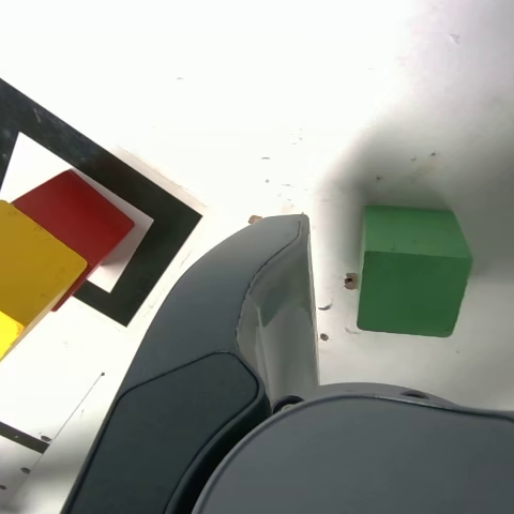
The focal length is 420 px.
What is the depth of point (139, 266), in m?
0.223
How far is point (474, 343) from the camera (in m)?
0.224
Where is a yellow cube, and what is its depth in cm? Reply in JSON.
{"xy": [13, 274], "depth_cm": 14.8}
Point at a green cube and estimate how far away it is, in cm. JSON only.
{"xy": [412, 270], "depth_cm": 15.8}
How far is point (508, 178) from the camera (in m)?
0.174
